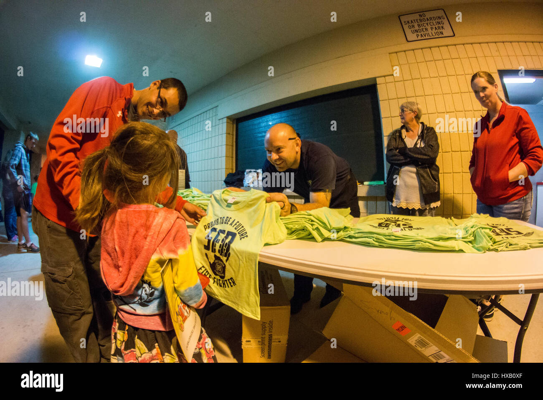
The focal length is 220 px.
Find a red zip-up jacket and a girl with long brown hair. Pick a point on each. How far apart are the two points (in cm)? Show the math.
Red zip-up jacket: pixel (80, 146), depth ≈ 80.9 cm
Girl with long brown hair: pixel (141, 242), depth ≈ 62.0 cm
Difference across the image ≈ 46.5 cm
Depth difference = 80.9 - 62.0 = 18.9 cm
Distance = √(difference across the image² + depth difference²) = √(46.5² + 18.9²) = 50.2 cm
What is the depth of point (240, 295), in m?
0.815
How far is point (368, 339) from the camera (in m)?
0.800
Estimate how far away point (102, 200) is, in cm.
67.6
